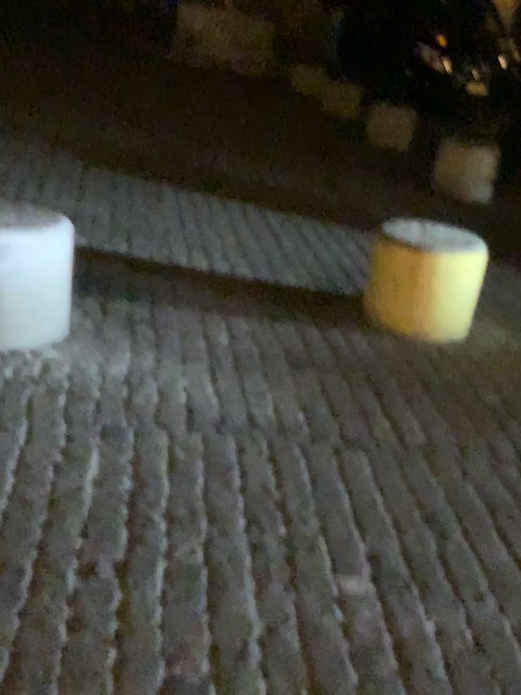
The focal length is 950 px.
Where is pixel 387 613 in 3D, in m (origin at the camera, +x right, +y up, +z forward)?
(0.30, -0.64, 2.25)

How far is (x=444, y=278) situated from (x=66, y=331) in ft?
5.31

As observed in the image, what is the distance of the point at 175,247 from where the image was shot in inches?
193

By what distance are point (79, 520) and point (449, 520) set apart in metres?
1.06

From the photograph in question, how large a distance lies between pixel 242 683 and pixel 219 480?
89 centimetres

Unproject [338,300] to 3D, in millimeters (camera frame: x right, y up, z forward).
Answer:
(379, 228, 4572)

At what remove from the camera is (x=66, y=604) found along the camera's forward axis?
6.94ft

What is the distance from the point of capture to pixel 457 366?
13.1ft

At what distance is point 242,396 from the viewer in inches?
134

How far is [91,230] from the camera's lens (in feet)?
16.2

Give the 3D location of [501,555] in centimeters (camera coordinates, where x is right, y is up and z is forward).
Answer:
(66, -57, 258)

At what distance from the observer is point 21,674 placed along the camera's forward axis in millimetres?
1880

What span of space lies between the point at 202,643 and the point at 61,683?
1.06 feet

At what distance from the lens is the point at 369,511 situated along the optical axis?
107 inches

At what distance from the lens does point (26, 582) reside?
85.4 inches

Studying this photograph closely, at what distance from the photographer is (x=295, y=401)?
135 inches
